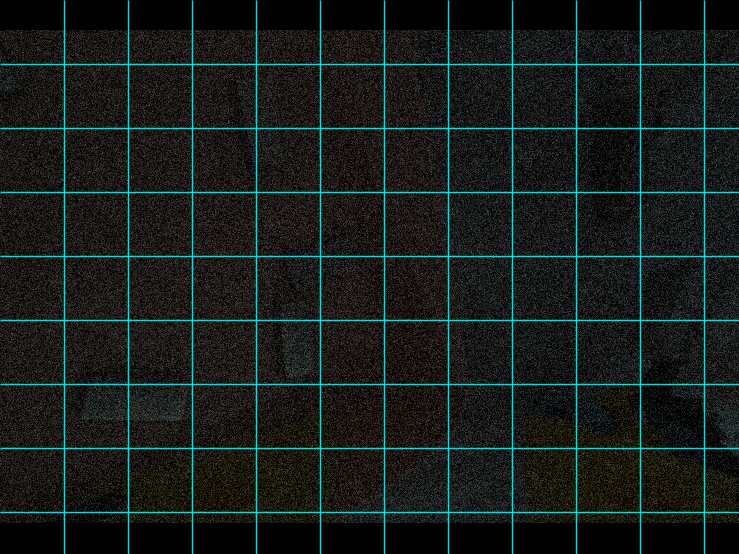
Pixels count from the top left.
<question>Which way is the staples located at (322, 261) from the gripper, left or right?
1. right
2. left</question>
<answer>2. left</answer>
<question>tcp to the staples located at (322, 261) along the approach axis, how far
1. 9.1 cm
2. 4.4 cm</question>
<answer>1. 9.1 cm</answer>
